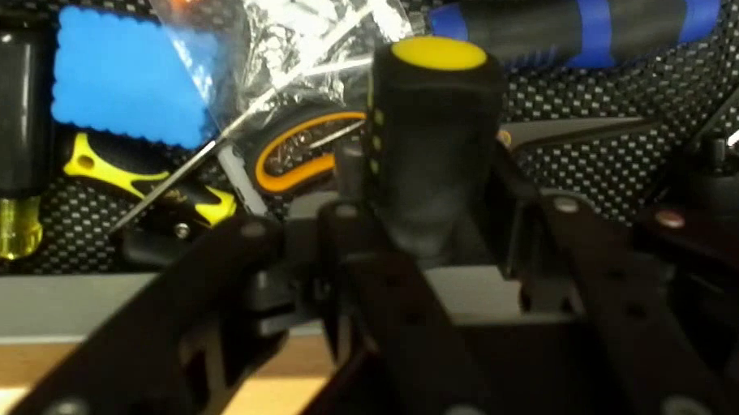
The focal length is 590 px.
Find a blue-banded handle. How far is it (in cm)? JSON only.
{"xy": [596, 24], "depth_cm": 21.9}
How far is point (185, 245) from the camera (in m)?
0.262
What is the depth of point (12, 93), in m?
0.232
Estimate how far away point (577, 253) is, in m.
0.107
